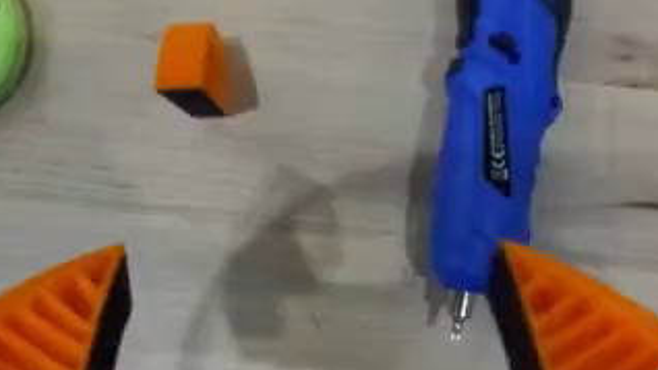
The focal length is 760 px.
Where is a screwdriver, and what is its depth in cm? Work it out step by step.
Position in the image: (497, 83)
Edge pixels: (445, 93), (559, 107)
Size in pixels = √((559 - 445)² + (107 - 93)²) = 115 px
True size ≈ 5.5 cm
Depth = focal length · true size / size in pixels = 760 · 5.5 / 115 = 36.3 cm
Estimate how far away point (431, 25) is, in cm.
39.0
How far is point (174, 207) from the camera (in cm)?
39.5
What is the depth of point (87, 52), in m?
0.395
